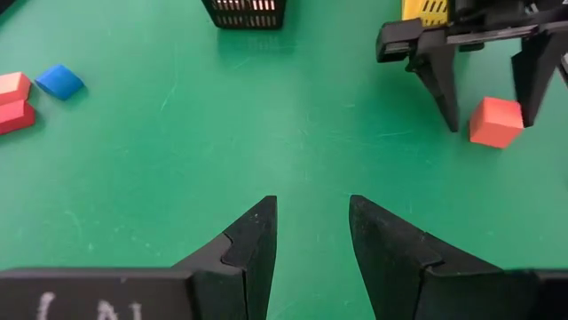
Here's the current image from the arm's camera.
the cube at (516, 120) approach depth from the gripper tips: 0.140 m
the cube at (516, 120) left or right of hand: Right
